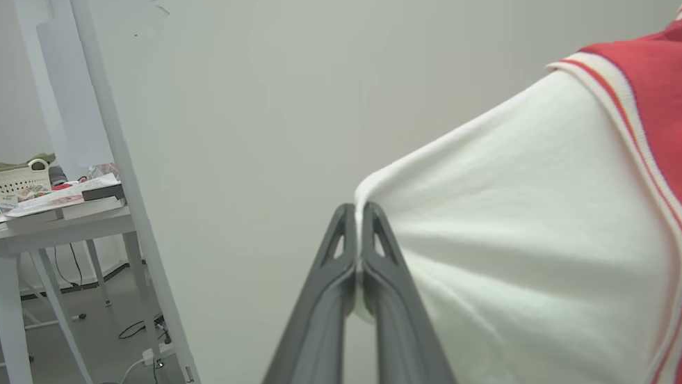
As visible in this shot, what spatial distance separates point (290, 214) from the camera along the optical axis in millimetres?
555

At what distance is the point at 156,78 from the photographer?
48.6cm

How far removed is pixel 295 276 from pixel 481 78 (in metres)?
0.44

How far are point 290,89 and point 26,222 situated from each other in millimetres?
629

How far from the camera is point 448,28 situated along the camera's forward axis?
1.624ft

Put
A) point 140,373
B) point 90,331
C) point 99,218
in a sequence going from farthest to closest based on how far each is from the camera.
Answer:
1. point 90,331
2. point 140,373
3. point 99,218

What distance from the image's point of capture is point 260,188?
0.54 m

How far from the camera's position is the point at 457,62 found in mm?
506

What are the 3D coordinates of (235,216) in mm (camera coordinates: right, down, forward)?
(-171, 40, 550)

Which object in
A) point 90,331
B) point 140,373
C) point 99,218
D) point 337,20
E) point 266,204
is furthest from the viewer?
point 90,331

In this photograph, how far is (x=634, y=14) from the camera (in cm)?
51.1

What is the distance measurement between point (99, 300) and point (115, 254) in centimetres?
55.9

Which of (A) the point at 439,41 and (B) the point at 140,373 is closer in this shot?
(A) the point at 439,41

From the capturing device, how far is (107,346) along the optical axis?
5.662 ft

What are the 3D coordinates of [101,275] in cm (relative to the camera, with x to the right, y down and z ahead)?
(-180.1, 62.5, 252.4)

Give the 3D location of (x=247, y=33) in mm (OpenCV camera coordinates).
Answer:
(-133, -225, 480)

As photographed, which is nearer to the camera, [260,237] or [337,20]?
[337,20]

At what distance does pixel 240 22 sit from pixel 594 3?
21.30 inches

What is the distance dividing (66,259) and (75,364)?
1.31 meters

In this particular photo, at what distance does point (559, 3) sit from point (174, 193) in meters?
0.66

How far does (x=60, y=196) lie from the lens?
70.6cm

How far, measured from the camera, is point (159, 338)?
162.2 cm

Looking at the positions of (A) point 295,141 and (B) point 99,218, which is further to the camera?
(B) point 99,218
